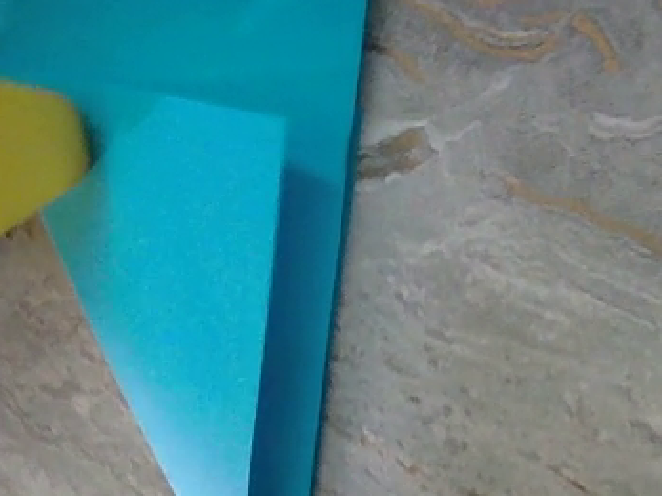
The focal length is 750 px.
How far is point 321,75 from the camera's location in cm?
11.4

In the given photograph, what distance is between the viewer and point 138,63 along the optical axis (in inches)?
5.20

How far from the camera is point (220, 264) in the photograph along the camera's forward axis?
0.121m

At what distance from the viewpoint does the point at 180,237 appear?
0.125m

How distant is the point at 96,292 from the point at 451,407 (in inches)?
2.77

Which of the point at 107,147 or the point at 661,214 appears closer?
the point at 661,214

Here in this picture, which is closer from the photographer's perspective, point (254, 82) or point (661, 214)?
point (661, 214)

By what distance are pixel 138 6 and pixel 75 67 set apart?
0.019 m

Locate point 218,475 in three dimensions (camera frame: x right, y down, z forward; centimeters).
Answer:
(-2.0, 4.0, 12.7)

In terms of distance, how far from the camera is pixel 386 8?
0.109m

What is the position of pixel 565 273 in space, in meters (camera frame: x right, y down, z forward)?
(0.030, 0.003, 0.100)

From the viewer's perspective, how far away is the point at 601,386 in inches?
3.88

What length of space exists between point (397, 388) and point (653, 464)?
3.5 centimetres

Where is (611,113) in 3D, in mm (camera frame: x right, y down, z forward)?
(34, -16, 96)

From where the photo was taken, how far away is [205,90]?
0.125m

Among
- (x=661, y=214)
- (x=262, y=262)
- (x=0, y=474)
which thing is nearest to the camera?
(x=661, y=214)

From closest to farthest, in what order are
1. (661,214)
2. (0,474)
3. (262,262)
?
(661,214), (262,262), (0,474)

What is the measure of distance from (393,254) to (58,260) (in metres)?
0.075

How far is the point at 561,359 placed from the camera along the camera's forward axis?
101mm

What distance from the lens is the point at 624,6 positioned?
0.309 feet

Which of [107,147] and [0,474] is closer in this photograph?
[107,147]

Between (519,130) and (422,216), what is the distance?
0.018 m

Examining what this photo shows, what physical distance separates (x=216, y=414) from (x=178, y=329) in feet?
0.053
